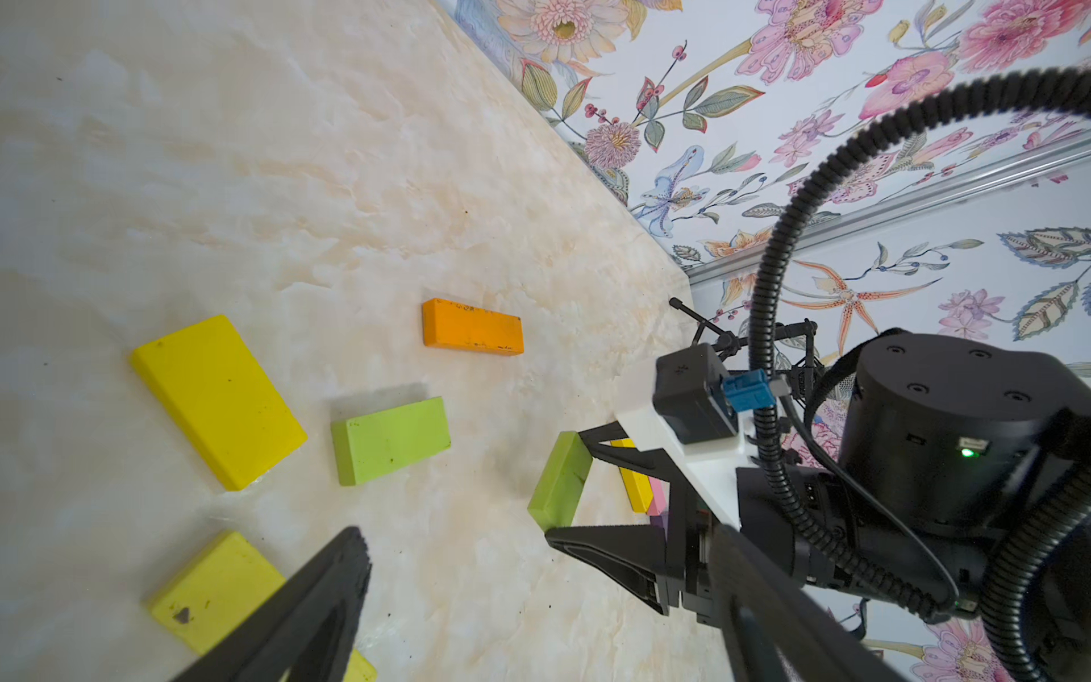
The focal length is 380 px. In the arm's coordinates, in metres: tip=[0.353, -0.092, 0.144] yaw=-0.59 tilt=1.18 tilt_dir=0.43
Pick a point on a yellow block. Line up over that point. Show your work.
Yellow block: pixel (199, 367)
Spot straight below the gripper: (301, 537)
Offset right in the picture ~ -0.058 m
Offset up in the picture ~ 0.055 m
Picture right, in the arm's axes = (cos(yaw), sin(yaw)) = (cos(-0.59), sin(-0.59)) = (0.831, -0.556)
Picture up, in the arm's axes = (-sin(yaw), cos(yaw)) = (0.556, 0.831)
Move = offset right * picture right + offset up * picture up = -0.058 * (0.831, -0.556) + 0.055 * (0.556, 0.831) = (-0.018, 0.078) m
Target = tip + move = (0.353, -0.092) + (-0.018, 0.078) = (0.335, -0.014) m
Length of the move = sqrt((-0.018)**2 + 0.078**2) = 0.080 m
Lined up before the move (within 0.02 m)? 0.080 >= 0.02, so no
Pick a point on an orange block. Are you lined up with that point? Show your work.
Orange block: pixel (460, 328)
Spot straight below the gripper: (301, 537)
Offset right in the picture ~ 0.063 m
Offset up in the picture ~ 0.116 m
Picture right, in the arm's axes = (cos(yaw), sin(yaw)) = (cos(-0.59), sin(-0.59)) = (0.831, -0.556)
Picture up, in the arm's axes = (-sin(yaw), cos(yaw)) = (0.556, 0.831)
Move = offset right * picture right + offset up * picture up = 0.063 * (0.831, -0.556) + 0.116 * (0.556, 0.831) = (0.117, 0.061) m
Target = tip + move = (0.353, -0.092) + (0.117, 0.061) = (0.470, -0.031) m
Length of the move = sqrt(0.117**2 + 0.061**2) = 0.132 m
Lined up (within 0.02 m)? 0.132 >= 0.02, so no
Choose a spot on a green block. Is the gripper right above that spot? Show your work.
Green block: pixel (380, 441)
Spot straight below the gripper: (301, 537)
Offset right in the picture ~ 0.022 m
Offset up in the picture ~ 0.040 m
Picture right, in the arm's axes = (cos(yaw), sin(yaw)) = (cos(-0.59), sin(-0.59)) = (0.831, -0.556)
Picture up, in the arm's axes = (-sin(yaw), cos(yaw)) = (0.556, 0.831)
Move = offset right * picture right + offset up * picture up = 0.022 * (0.831, -0.556) + 0.040 * (0.556, 0.831) = (0.041, 0.021) m
Target = tip + move = (0.353, -0.092) + (0.041, 0.021) = (0.394, -0.071) m
Length of the move = sqrt(0.041**2 + 0.021**2) = 0.046 m
Lined up (within 0.02 m)? 0.046 >= 0.02, so no
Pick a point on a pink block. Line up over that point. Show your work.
Pink block: pixel (657, 507)
Spot straight below the gripper: (301, 537)
Offset right in the picture ~ 0.372 m
Offset up in the picture ~ 0.019 m
Picture right, in the arm's axes = (cos(yaw), sin(yaw)) = (cos(-0.59), sin(-0.59)) = (0.831, -0.556)
Picture up, in the arm's axes = (-sin(yaw), cos(yaw)) = (0.556, 0.831)
Move = offset right * picture right + offset up * picture up = 0.372 * (0.831, -0.556) + 0.019 * (0.556, 0.831) = (0.320, -0.191) m
Target = tip + move = (0.353, -0.092) + (0.320, -0.191) = (0.673, -0.283) m
Length of the move = sqrt(0.320**2 + (-0.191)**2) = 0.373 m
Lined up before the move (within 0.02 m)? 0.373 >= 0.02, so no
